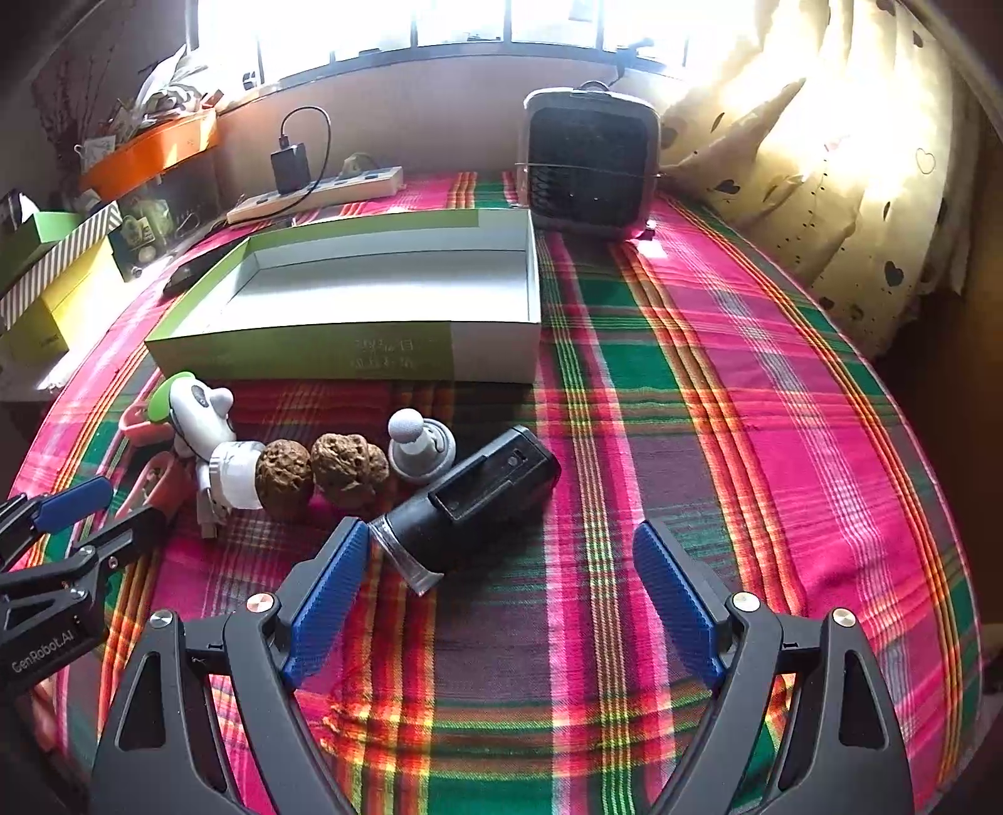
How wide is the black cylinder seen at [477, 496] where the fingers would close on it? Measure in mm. That'd be about 23 millimeters.
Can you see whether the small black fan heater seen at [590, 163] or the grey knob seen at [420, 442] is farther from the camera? That's the small black fan heater.
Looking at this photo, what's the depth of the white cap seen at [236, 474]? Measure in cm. Roughly 12.1 centimeters from the viewpoint.
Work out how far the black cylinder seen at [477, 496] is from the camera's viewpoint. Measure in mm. 123 millimeters from the camera.
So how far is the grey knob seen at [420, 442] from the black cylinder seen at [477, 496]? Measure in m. Looks like 0.029 meters.
